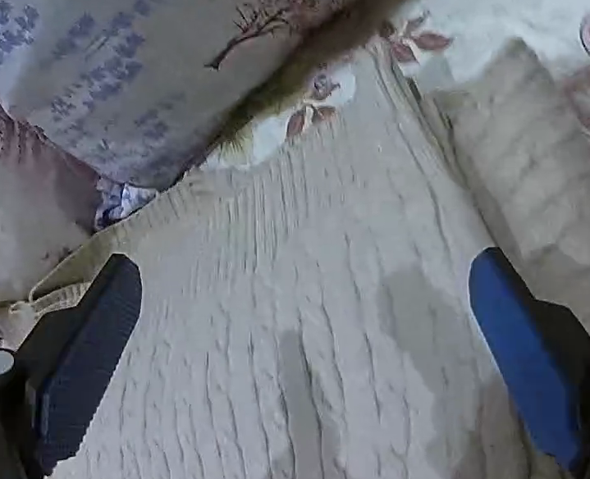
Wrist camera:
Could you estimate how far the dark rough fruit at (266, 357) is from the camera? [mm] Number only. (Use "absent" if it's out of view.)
absent

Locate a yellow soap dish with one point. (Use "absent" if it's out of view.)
absent

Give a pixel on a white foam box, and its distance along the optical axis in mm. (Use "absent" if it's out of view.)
absent

